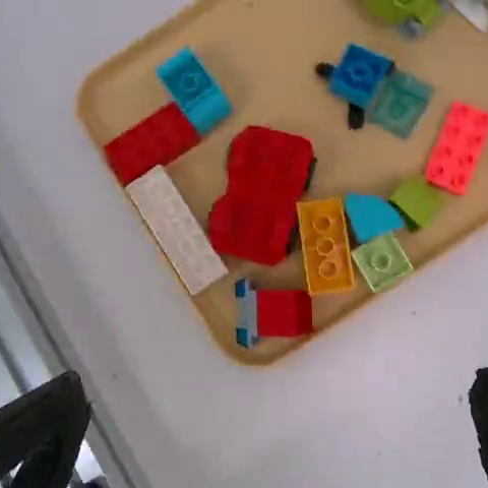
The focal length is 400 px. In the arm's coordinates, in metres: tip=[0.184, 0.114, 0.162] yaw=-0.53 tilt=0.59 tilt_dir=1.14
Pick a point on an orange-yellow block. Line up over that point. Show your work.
Orange-yellow block: pixel (326, 246)
Where the gripper would land: (297, 332)
Offset right in the image: about 0.021 m
Offset up in the image: about 0.059 m
Image right, in the arm's axes = (cos(yaw), sin(yaw)) = (cos(-0.53), sin(-0.53)) = (0.863, -0.506)
Image up, in the arm's axes = (-sin(yaw), cos(yaw)) = (0.506, 0.863)
Move = offset right * image right + offset up * image up = 0.021 * (0.863, -0.506) + 0.059 * (0.506, 0.863) = (0.048, 0.040) m
New position = tip + move = (0.184, 0.114) + (0.048, 0.040) = (0.232, 0.154) m
Distance to move = sqrt(0.048^2 + 0.040^2) = 0.062 m
Lined up before the move (within 0.02 m)? 0.062 >= 0.02, so no
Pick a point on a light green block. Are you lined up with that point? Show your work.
Light green block: pixel (382, 261)
Where the gripper would land: (297, 332)
Offset right in the image: about 0.059 m
Offset up in the image: about 0.047 m
Image right, in the arm's axes = (cos(yaw), sin(yaw)) = (cos(-0.53), sin(-0.53)) = (0.863, -0.506)
Image up, in the arm's axes = (-sin(yaw), cos(yaw)) = (0.506, 0.863)
Move = offset right * image right + offset up * image up = 0.059 * (0.863, -0.506) + 0.047 * (0.506, 0.863) = (0.075, 0.011) m
New position = tip + move = (0.184, 0.114) + (0.075, 0.011) = (0.259, 0.125) m
Distance to move = sqrt(0.075^2 + 0.011^2) = 0.076 m
Lined up (within 0.02 m)? 0.076 >= 0.02, so no
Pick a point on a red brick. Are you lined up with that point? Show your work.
Red brick: pixel (459, 147)
Where the gripper would land: (297, 332)
Offset right in the image: about 0.120 m
Offset up in the image: about 0.130 m
Image right, in the arm's axes = (cos(yaw), sin(yaw)) = (cos(-0.53), sin(-0.53)) = (0.863, -0.506)
Image up, in the arm's axes = (-sin(yaw), cos(yaw)) = (0.506, 0.863)
Move = offset right * image right + offset up * image up = 0.120 * (0.863, -0.506) + 0.130 * (0.506, 0.863) = (0.169, 0.051) m
New position = tip + move = (0.184, 0.114) + (0.169, 0.051) = (0.353, 0.165) m
Distance to move = sqrt(0.169^2 + 0.051^2) = 0.177 m
Lined up (within 0.02 m)? 0.177 >= 0.02, so no
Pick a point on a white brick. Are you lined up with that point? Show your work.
White brick: pixel (176, 230)
Where the gripper would land: (297, 332)
Offset right in the image: about -0.089 m
Offset up in the image: about 0.073 m
Image right, in the arm's axes = (cos(yaw), sin(yaw)) = (cos(-0.53), sin(-0.53)) = (0.863, -0.506)
Image up, in the arm's axes = (-sin(yaw), cos(yaw)) = (0.506, 0.863)
Move = offset right * image right + offset up * image up = -0.089 * (0.863, -0.506) + 0.073 * (0.506, 0.863) = (-0.040, 0.108) m
New position = tip + move = (0.184, 0.114) + (-0.040, 0.108) = (0.144, 0.222) m
Distance to move = sqrt((-0.040)^2 + 0.108^2) = 0.115 m
Lined up (within 0.02 m)? 0.115 >= 0.02, so no
